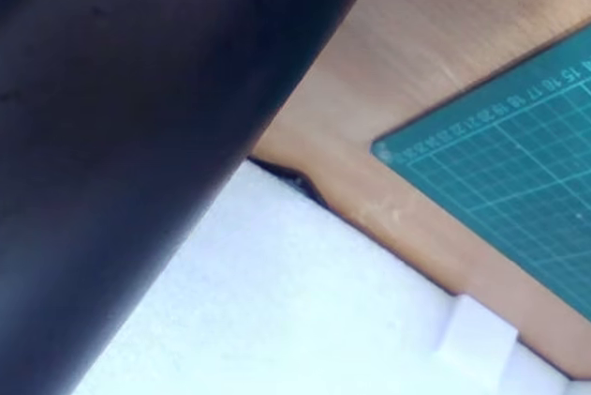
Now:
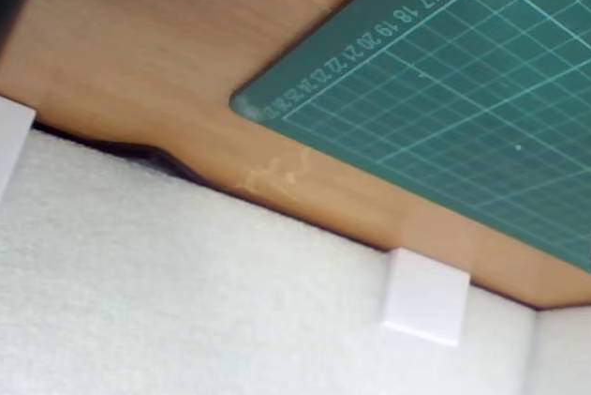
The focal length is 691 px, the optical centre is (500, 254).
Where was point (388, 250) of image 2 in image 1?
[455, 294]
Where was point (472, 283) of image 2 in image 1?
[519, 340]
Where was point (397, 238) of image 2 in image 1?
[464, 285]
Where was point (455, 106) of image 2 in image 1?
[537, 174]
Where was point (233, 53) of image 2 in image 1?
[386, 110]
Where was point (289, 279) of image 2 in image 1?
[373, 298]
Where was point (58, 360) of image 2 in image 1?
[190, 316]
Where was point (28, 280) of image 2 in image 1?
[185, 250]
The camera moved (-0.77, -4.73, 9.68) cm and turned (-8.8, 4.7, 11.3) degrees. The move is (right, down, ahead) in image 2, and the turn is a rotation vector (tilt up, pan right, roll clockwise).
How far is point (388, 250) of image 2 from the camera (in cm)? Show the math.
In image 1: (455, 294)
Lens distortion: small
With the camera's turn undone = (455, 294) rotated by (8.8, -4.7, -11.3) degrees = (396, 202)
Disparity in y = 202 - 250 = -48 px
Pixels from centre = 202 - 254 = -52 px
Depth = (focal length * move down - pixels from centre * move ahead) / disparity = (691 * (-4.73) - (-52) * 9.68) / (-48) = (-3268.43 - (-503.36)) / (-48) = -2765.07 / (-48) = 57.6 cm
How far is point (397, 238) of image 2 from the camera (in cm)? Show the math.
In image 1: (464, 285)
Lens distortion: small
With the camera's turn undone = (464, 285) rotated by (8.8, -4.7, -11.3) degrees = (403, 191)
Disparity in y = 191 - 238 = -47 px
Pixels from centre = 191 - 254 = -63 px
Depth = (focal length * move down - pixels from centre * move ahead) / disparity = (691 * (-4.73) - (-63) * 9.68) / (-47) = (-3268.43 - (-609.84)) / (-47) = -2658.59 / (-47) = 56.6 cm
